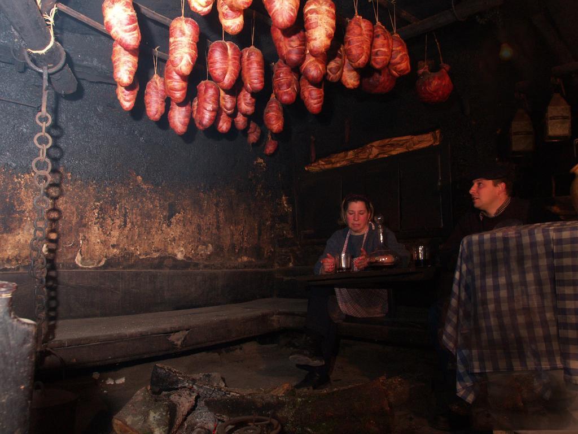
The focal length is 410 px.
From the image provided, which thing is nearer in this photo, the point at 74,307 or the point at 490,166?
the point at 490,166

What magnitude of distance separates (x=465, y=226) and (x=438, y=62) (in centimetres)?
305

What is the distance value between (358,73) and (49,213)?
152 inches

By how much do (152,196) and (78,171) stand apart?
1.02 metres

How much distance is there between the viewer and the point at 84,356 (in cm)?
338

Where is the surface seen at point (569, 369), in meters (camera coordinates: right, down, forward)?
(1.24, 0.67, 1.80)

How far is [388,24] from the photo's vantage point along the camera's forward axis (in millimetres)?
4895

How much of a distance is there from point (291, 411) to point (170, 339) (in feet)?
5.61

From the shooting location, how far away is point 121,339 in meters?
3.65

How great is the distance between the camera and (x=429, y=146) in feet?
18.5

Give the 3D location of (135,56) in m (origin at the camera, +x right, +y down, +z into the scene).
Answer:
(-1.50, -1.56, 3.96)

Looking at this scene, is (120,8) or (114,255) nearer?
(120,8)

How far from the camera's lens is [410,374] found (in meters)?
4.01

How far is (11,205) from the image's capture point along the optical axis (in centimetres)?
435

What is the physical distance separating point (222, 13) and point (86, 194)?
111 inches

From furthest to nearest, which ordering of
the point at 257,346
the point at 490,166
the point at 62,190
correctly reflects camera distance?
1. the point at 257,346
2. the point at 62,190
3. the point at 490,166

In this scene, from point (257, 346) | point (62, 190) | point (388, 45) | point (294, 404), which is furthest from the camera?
point (257, 346)

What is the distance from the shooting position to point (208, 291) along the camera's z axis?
612 cm

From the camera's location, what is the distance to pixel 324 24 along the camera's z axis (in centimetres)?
348

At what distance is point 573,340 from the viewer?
1798 millimetres

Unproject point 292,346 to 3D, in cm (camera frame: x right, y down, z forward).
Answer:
(4, 174, 547)

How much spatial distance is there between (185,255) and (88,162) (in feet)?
6.02

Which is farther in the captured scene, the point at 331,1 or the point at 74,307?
the point at 74,307
